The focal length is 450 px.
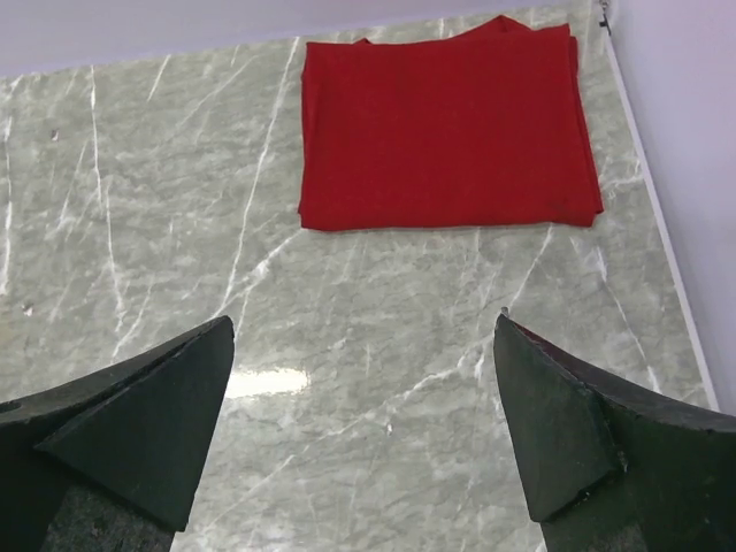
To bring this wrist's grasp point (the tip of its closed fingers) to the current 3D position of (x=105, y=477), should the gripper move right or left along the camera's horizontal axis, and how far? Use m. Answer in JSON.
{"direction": "left", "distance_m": 0.044}

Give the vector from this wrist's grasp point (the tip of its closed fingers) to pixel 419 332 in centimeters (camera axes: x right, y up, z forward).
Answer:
(4.2, -3.3, 24.8)

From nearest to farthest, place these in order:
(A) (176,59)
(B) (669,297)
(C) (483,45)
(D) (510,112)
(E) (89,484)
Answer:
(E) (89,484) → (B) (669,297) → (D) (510,112) → (C) (483,45) → (A) (176,59)

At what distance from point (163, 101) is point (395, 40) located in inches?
10.33

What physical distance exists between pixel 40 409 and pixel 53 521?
0.69 inches

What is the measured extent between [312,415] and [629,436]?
0.343 m

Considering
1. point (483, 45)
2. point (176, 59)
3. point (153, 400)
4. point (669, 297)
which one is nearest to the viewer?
point (153, 400)

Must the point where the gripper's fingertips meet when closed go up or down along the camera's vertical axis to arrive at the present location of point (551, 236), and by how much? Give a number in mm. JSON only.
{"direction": "up", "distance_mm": 53}

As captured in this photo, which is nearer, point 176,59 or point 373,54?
point 373,54

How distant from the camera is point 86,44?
0.500 meters

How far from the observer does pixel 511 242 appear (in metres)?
0.415

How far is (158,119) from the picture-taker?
48.8cm

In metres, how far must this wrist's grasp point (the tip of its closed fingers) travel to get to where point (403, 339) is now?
0.252

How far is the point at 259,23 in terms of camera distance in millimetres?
491

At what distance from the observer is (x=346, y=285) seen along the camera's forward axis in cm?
41.5

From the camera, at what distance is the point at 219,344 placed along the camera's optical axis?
0.137 m

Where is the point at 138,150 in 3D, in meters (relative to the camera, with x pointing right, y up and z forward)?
(-0.253, 0.131, 0.478)

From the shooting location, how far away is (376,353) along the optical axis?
1.296ft

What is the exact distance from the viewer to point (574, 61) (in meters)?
0.447

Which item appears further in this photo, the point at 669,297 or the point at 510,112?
the point at 510,112

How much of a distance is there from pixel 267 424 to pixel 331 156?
0.813ft

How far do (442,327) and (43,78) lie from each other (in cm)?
53.4

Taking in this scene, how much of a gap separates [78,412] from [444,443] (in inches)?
13.10

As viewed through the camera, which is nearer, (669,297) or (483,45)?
(669,297)

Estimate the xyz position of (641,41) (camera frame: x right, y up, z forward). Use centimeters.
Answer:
(27.0, 23.7, 45.7)

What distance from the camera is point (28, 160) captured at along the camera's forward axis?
0.485 meters

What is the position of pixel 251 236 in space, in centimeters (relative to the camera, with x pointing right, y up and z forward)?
(-12.1, 3.6, 43.8)
